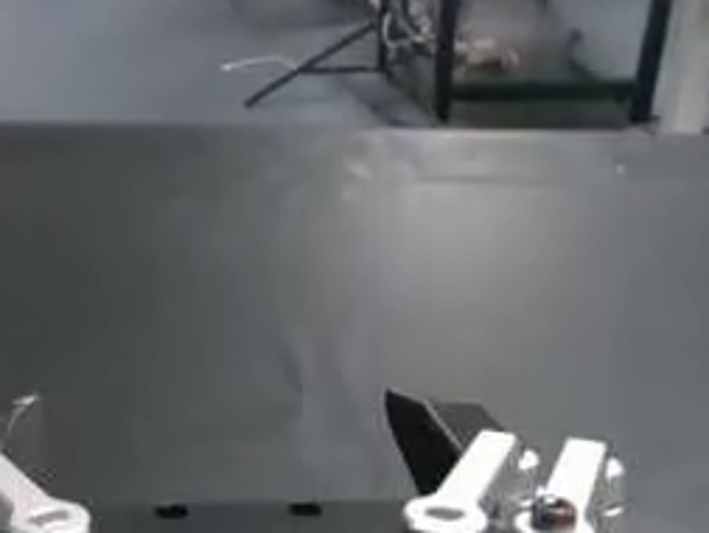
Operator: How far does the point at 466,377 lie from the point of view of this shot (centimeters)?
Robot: Somewhere near 42.2 cm.
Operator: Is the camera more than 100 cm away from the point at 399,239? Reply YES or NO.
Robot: NO
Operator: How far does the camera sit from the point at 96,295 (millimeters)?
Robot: It's 456 mm away.
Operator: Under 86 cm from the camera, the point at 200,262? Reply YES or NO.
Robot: YES
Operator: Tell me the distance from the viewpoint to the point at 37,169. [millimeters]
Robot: Estimated at 559 mm.
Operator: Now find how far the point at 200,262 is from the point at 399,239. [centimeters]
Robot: About 10.8 cm.
